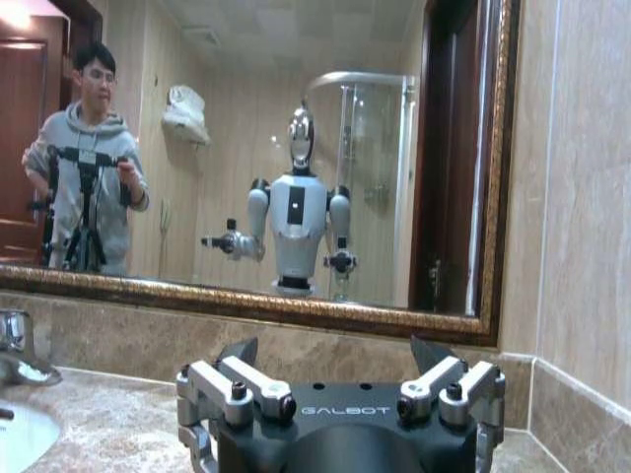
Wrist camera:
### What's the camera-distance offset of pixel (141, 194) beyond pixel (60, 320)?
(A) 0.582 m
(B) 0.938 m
A

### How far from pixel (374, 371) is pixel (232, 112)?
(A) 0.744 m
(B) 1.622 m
B

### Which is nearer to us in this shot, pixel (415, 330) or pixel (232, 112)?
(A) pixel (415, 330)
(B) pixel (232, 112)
A

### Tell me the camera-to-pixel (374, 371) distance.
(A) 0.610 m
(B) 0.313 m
A

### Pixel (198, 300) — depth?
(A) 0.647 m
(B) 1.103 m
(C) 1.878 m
A

